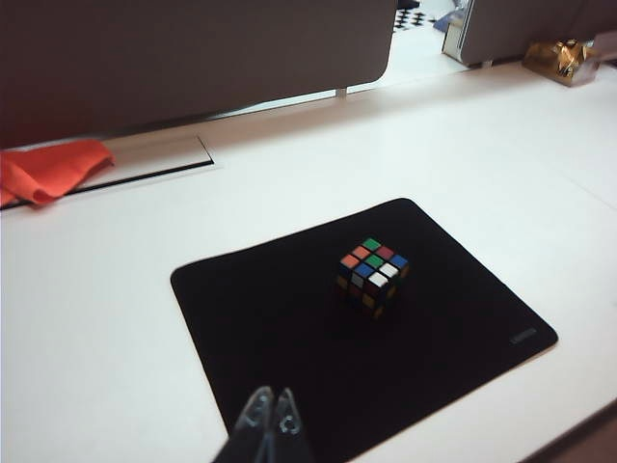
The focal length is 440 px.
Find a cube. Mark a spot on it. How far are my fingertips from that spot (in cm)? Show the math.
Where the fingertips would meet: pixel (273, 408), depth ≈ 9.5 cm
Cube: pixel (371, 272), depth ≈ 47.0 cm
Ahead = object depth - fingertip depth = 47.0 - 9.5 = 37.5 cm
Right of the fingertips ≈ 6.8 cm
Down from the fingertips ≈ 0.5 cm
Distance = sqrt(ahead^2 + right^2 + down^2) = sqrt(37.5^2 + 6.8^2 + 0.5^2) = 38.1 cm
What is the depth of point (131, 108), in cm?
72.9
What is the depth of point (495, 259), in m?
0.580
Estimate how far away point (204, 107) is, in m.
0.787
